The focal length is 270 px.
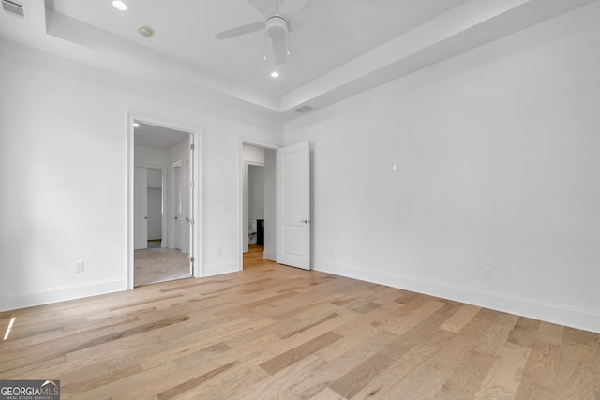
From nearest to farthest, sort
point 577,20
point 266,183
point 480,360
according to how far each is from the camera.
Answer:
1. point 480,360
2. point 577,20
3. point 266,183

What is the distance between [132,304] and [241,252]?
193 cm

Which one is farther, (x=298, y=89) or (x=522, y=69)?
(x=298, y=89)

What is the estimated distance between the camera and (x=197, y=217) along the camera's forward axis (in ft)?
14.2

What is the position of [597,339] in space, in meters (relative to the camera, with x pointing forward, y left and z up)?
(2.22, -2.46, -1.15)

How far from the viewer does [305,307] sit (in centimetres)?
296

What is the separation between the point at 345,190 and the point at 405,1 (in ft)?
8.41

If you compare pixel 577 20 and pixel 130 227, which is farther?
pixel 130 227

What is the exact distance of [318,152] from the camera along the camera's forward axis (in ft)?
16.1

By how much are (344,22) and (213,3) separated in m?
1.41

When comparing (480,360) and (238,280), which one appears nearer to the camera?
(480,360)

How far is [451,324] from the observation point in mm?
2531

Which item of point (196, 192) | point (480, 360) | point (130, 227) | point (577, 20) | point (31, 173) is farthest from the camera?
point (196, 192)

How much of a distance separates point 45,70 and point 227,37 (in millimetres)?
2281

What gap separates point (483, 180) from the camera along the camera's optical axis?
3.03 m

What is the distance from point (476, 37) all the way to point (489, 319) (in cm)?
292

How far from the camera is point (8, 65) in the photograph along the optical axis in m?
2.92

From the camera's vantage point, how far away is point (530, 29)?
2.73 metres

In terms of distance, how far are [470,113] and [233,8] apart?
287 cm

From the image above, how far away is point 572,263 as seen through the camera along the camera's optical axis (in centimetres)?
251

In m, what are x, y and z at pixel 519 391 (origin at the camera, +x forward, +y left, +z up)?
(1.60, -1.31, -1.14)

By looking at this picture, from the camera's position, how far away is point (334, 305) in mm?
3016

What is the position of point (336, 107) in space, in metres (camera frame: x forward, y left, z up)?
(4.62, -0.62, 1.59)
